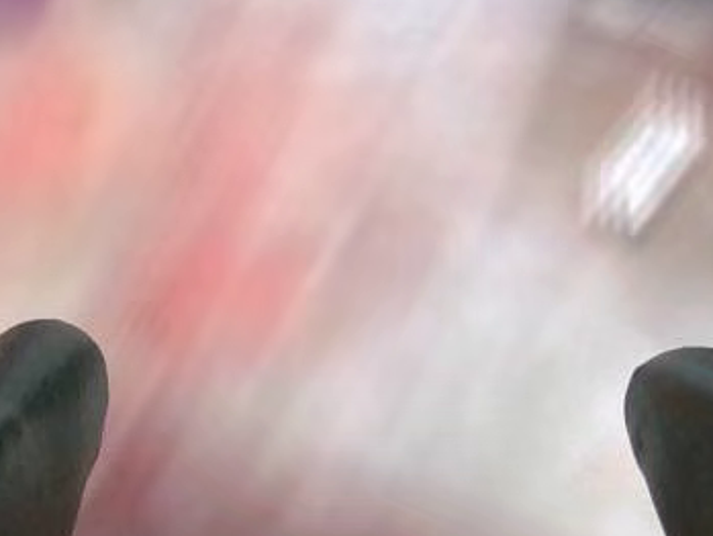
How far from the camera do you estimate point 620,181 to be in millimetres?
261

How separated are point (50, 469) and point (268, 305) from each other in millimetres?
110

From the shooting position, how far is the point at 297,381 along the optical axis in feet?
0.601

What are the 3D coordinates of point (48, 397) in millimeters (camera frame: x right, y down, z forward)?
(-31, 13, 82)

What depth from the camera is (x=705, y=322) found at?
0.702 feet

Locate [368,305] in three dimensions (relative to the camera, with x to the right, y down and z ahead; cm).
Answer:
(0.3, 0.9, 19.2)

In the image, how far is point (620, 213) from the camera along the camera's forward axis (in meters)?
0.245

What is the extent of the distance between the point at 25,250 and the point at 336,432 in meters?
0.081

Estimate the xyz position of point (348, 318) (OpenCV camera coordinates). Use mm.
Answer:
(-2, 11, 189)

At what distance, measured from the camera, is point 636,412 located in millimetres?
105

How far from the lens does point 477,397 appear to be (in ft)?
0.621

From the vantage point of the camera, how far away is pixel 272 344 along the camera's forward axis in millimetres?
185

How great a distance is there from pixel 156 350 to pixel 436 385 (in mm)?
64

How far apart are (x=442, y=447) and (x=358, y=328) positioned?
0.033 meters

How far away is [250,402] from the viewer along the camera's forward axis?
0.182m

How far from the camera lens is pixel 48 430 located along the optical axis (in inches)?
3.18
